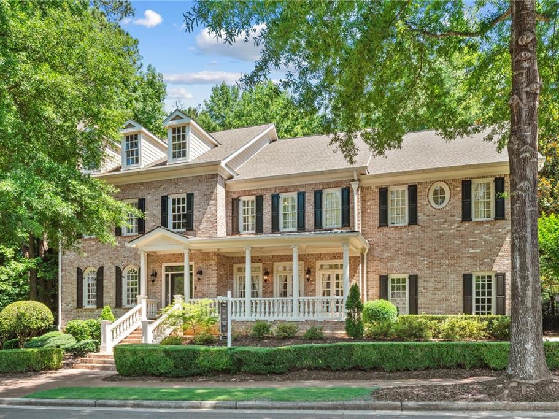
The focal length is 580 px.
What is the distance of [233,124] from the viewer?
145ft

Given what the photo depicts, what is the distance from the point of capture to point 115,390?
1354 cm

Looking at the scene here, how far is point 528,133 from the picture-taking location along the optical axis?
11723mm

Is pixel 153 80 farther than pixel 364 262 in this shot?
Yes

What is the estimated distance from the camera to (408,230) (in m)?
23.0

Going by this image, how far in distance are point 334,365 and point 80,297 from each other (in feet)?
50.6

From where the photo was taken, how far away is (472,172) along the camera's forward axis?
22117 millimetres

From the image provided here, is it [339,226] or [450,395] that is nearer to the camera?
[450,395]

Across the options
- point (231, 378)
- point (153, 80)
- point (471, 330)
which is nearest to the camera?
point (231, 378)

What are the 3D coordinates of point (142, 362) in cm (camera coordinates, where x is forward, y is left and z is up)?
(1593, 378, -420)

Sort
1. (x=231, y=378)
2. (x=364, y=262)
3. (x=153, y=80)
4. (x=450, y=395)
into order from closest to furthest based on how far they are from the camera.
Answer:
(x=450, y=395), (x=231, y=378), (x=364, y=262), (x=153, y=80)

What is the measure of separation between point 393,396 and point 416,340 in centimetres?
750

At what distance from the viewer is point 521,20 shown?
38.7ft

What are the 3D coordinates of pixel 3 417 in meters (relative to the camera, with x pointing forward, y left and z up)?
(11.15, 5.35, -4.03)

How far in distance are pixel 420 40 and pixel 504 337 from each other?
378 inches

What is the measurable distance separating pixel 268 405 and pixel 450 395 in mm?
3406

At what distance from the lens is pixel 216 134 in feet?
98.2

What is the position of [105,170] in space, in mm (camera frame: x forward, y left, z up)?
(26878, 8076, 1798)

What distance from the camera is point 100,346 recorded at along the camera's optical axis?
20.7 meters

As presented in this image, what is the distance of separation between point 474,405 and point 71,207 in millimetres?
11810

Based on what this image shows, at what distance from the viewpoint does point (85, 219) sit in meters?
18.4

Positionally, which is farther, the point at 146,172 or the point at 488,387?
the point at 146,172

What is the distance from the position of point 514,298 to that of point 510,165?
2.70 m
